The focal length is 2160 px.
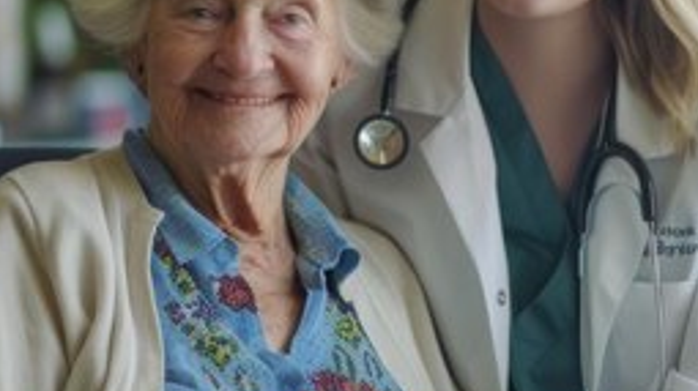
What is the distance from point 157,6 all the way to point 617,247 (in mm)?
516

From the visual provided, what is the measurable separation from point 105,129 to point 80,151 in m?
4.67

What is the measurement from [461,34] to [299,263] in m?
0.35

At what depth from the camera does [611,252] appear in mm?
2151

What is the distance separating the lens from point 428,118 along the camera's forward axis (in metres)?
2.26

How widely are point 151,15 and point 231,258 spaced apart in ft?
0.81

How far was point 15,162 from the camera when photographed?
2.22 meters

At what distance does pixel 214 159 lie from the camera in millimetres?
2045

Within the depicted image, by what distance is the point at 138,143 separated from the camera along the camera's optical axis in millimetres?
2099

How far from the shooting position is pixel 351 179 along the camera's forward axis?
229 cm

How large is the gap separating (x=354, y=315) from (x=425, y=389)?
0.10 metres

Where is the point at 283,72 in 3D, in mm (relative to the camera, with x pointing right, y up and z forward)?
(-62, 117, 2045)

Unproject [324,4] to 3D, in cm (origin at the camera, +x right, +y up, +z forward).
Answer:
(-2, 18, 207)

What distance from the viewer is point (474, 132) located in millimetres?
2237

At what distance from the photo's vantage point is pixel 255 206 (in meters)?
2.09

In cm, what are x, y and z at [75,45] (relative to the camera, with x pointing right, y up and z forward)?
(-93, 51, 730)

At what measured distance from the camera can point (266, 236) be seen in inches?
83.3

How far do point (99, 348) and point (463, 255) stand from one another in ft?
1.45
